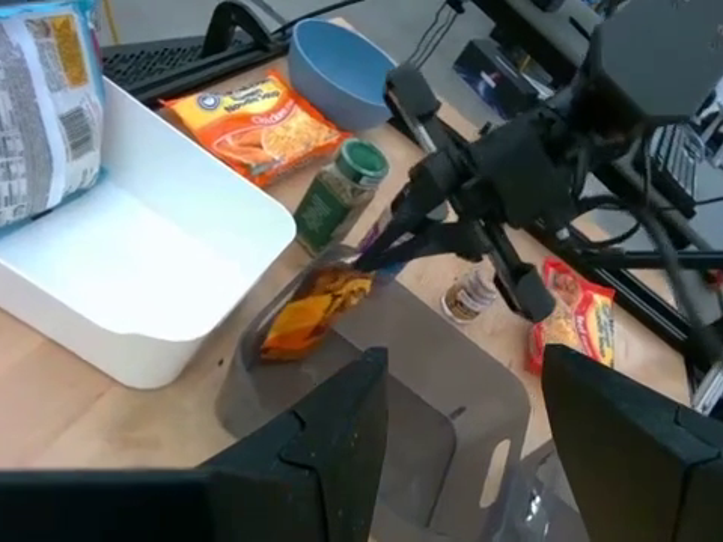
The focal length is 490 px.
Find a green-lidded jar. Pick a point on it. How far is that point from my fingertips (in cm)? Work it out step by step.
Where the fingertips would meet: pixel (461, 361), depth ~ 11.0 cm
Green-lidded jar: pixel (338, 190), depth ~ 39.4 cm
Ahead = object depth - fingertip depth = 39.4 - 11.0 = 28.4 cm
Right of the fingertips ~ -7.3 cm
Down from the fingertips ~ -8.8 cm
Distance = sqrt(ahead**2 + right**2 + down**2) = sqrt(28.4**2 + (-7.3)**2 + (-8.8)**2) = 30.6 cm
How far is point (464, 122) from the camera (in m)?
0.798
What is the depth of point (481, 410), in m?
0.392
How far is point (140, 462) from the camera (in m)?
0.277
